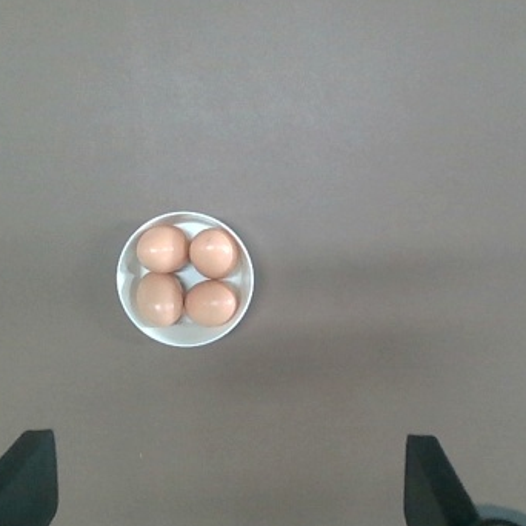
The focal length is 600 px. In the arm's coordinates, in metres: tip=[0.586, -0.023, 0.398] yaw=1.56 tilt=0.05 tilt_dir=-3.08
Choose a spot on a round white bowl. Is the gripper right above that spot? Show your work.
Round white bowl: pixel (183, 280)
Spot straight below the gripper: (262, 265)
Gap right in the picture ≈ -0.070 m
Gap up in the picture ≈ -0.010 m
Picture right, in the arm's axes = (cos(yaw), sin(yaw)) = (cos(1.56), sin(1.56)) = (0.011, 1.000)
Picture up, in the arm's axes = (-sin(yaw), cos(yaw)) = (-1.000, 0.011)
Move = gap right * picture right + gap up * picture up = -0.070 * (0.011, 1.000) + (-0.010) * (-1.000, 0.011) = (0.009, -0.070) m
Target = tip + move = (0.586, -0.023) + (0.009, -0.070) = (0.595, -0.093) m
Distance to move = sqrt(0.009^2 + (-0.070)^2) = 0.071 m
Lined up (within 0.02 m)? 0.071 >= 0.02, so no
